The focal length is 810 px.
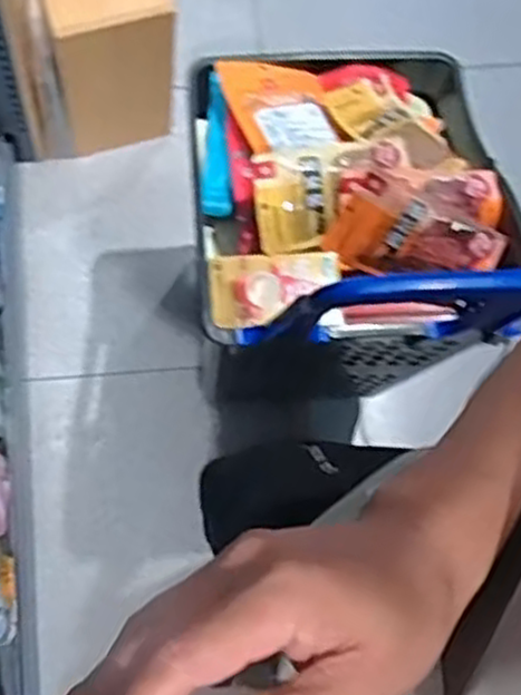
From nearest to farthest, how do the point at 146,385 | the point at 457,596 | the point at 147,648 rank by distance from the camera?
the point at 147,648
the point at 457,596
the point at 146,385

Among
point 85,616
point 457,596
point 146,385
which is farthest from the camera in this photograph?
point 146,385

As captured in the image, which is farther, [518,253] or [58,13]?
[58,13]

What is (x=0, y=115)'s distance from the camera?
140.8 centimetres

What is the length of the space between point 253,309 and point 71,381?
59.7 cm

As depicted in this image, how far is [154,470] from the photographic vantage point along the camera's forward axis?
57.26 inches

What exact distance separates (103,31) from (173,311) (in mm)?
504

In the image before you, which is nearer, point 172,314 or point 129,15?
point 129,15

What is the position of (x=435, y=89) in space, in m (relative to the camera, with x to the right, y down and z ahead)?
(0.243, -0.362, 1.217)

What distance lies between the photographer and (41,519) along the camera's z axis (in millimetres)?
1371

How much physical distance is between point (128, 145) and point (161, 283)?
29.2 centimetres

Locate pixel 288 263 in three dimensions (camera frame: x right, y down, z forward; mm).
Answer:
(31, -100, 997)

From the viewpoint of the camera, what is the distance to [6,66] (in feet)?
4.316

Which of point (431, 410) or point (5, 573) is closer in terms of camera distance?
point (5, 573)

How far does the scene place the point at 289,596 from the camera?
0.869 feet

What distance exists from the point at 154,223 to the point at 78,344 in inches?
11.91

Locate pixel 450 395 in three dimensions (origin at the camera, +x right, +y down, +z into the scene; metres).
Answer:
(0.326, 0.088, 1.446)

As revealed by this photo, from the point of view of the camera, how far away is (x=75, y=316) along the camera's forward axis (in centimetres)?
149.5

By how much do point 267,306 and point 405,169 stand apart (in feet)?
0.768

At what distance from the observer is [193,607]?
0.276m

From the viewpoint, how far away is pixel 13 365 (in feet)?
4.666

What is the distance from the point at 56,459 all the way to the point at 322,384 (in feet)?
1.657

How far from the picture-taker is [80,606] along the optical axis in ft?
4.419
